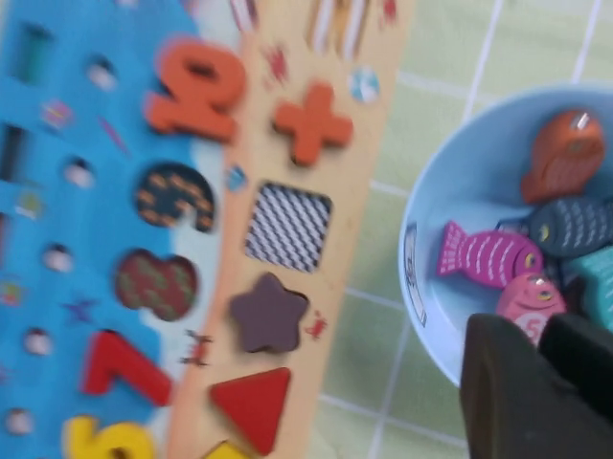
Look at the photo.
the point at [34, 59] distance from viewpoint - 29.2 centimeters.
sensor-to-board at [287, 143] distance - 27.7 centimeters.
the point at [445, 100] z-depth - 27.2 centimeters.
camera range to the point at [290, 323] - 26.3 centimeters.
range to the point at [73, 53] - 29.1 centimeters.
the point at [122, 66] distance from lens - 28.7 centimeters.
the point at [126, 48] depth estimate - 28.8 centimeters.
